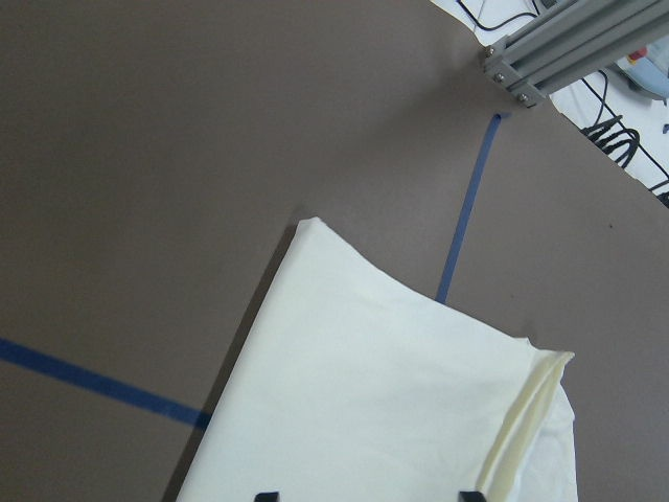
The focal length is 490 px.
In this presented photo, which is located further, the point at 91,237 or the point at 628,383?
the point at 628,383

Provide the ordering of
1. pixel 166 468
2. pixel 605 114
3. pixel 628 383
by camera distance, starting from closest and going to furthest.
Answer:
pixel 166 468 < pixel 628 383 < pixel 605 114

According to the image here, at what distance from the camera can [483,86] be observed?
45.7 centimetres

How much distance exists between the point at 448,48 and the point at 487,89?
54 mm

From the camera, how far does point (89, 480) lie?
259mm

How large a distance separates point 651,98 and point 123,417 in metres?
0.869

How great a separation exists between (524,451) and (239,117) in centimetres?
35.1

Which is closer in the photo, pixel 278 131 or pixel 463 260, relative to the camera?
pixel 278 131

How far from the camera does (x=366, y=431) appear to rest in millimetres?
343

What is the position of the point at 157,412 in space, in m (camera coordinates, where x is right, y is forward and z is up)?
(-0.102, 0.280, -0.091)

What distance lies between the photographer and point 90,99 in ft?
0.954

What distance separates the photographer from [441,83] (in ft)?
1.419

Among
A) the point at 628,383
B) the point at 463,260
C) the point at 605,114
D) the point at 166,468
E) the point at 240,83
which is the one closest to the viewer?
the point at 166,468

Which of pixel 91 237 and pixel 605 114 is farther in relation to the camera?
pixel 605 114

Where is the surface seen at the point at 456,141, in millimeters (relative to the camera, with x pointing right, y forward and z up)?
(107, 430, 99)

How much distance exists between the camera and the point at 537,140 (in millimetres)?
484

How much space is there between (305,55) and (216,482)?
30.1 cm

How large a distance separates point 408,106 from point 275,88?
0.120 metres

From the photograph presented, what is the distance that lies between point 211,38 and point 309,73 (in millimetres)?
75

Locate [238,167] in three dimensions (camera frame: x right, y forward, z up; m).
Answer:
(-0.065, 0.328, 0.058)

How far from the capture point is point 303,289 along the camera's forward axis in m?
0.337

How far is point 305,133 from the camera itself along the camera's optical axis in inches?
14.09

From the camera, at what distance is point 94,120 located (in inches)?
11.42
